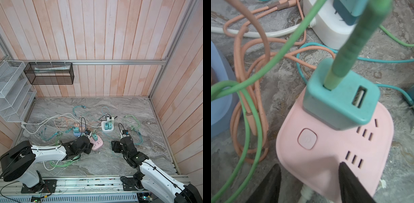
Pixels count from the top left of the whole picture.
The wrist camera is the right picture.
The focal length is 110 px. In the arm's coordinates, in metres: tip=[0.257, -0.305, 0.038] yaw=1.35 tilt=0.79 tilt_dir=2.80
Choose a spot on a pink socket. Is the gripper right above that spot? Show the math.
Pink socket: at (325, 149)
Spot straight below the gripper: (308, 170)
Gap right in the picture ≈ 0.014 m
Gap up in the picture ≈ 0.015 m
Picture right, in the arm's axes = (cos(yaw), sin(yaw)) = (cos(1.35), sin(1.35)) = (0.219, 0.976)
Picture up, in the arm's axes = (-sin(yaw), cos(yaw)) = (-0.976, 0.219)
Move = gap right · picture right + gap up · picture up = 0.014 · (0.219, 0.976) + 0.015 · (-0.976, 0.219) = (-0.012, 0.017) m
Goal = tip + move = (0.257, -0.305) + (-0.012, 0.017) = (0.245, -0.288) m
Length of the move = √((-0.012)² + 0.017²) = 0.021 m
Lined up (within 0.02 m)? 0.021 ≥ 0.02, so no
